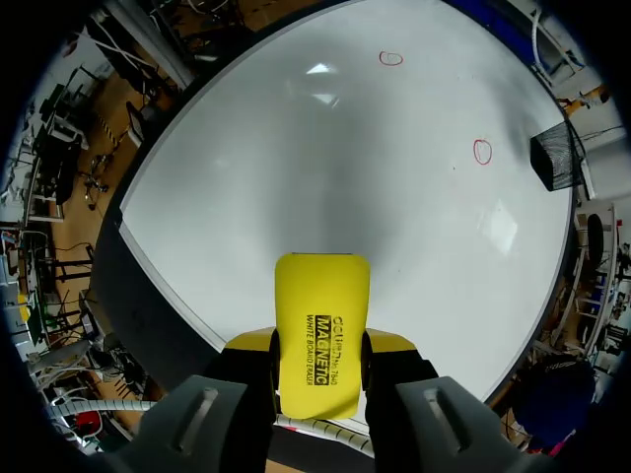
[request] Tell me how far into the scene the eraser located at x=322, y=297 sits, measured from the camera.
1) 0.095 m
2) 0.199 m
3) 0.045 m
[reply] 1
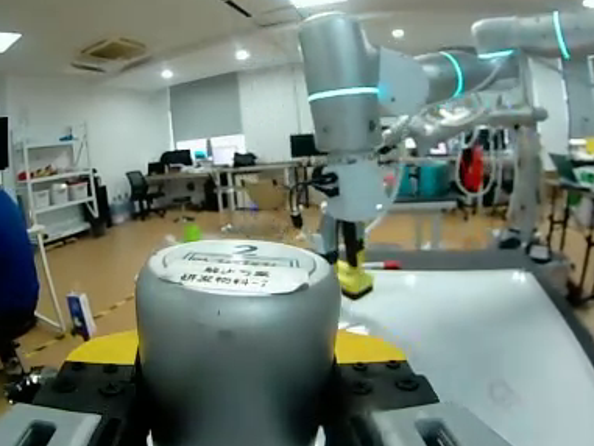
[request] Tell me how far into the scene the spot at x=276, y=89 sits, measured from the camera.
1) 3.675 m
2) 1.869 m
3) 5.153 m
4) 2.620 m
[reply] 3
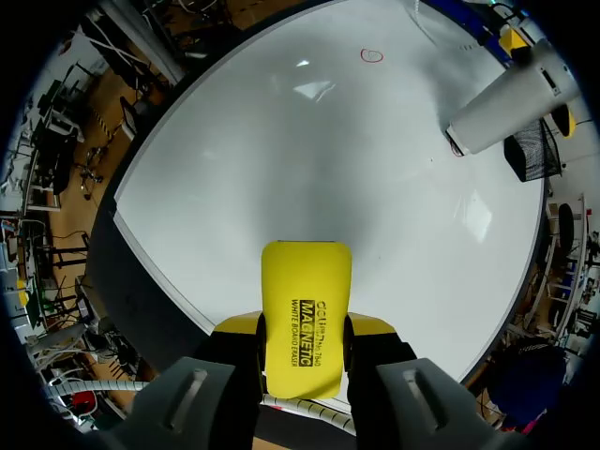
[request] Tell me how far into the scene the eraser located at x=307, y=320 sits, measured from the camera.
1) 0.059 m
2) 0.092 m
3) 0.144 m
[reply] 2
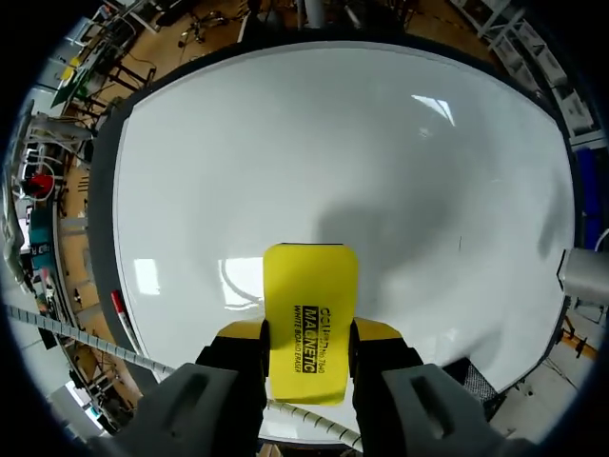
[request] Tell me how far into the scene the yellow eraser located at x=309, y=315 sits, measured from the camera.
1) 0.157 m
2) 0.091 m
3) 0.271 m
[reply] 2
